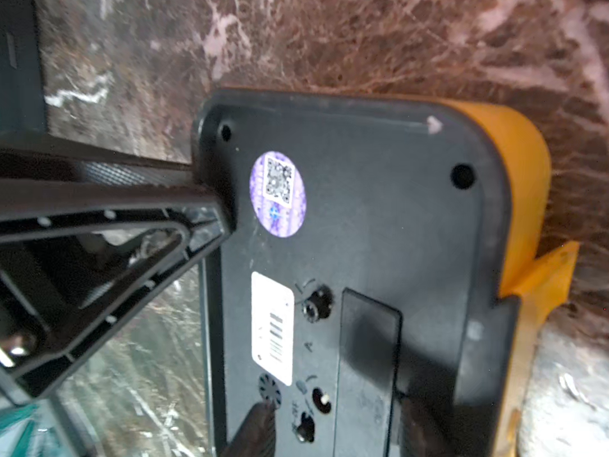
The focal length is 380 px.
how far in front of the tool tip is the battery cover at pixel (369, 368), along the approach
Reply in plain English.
Ignoring sideways offset, the battery cover at pixel (369, 368) is ahead of the fingertips along the gripper's pointing direction by 0.7 centimetres.
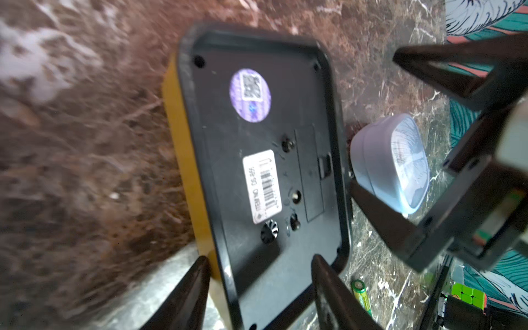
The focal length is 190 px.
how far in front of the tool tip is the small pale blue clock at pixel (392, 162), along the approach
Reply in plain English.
Ignoring sideways offset, the small pale blue clock at pixel (392, 162) is ahead of the fingertips along the gripper's pointing direction by 9.1 centimetres.
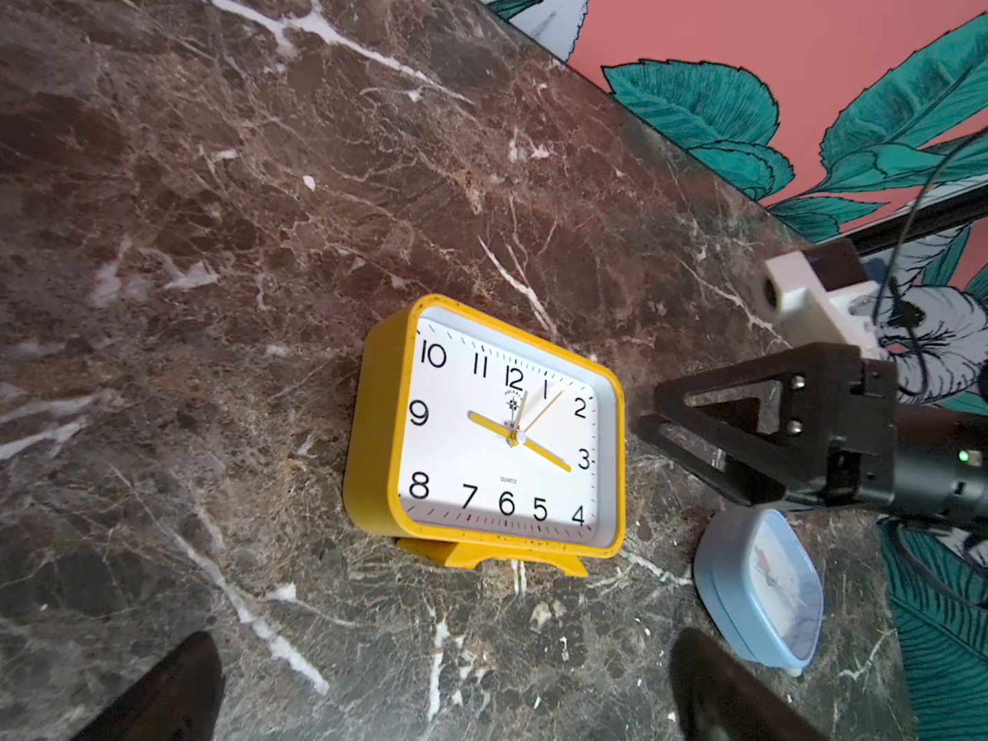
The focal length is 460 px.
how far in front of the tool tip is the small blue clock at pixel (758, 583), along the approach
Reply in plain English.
Ignoring sideways offset, the small blue clock at pixel (758, 583) is ahead of the fingertips along the gripper's pointing direction by 17.2 centimetres.
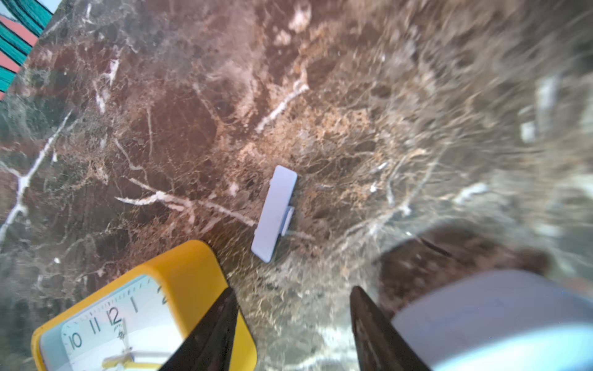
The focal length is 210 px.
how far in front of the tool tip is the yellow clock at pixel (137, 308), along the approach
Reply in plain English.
Ignoring sideways offset, the yellow clock at pixel (137, 308) is ahead of the fingertips along the gripper's pointing direction by 1.6 centimetres.
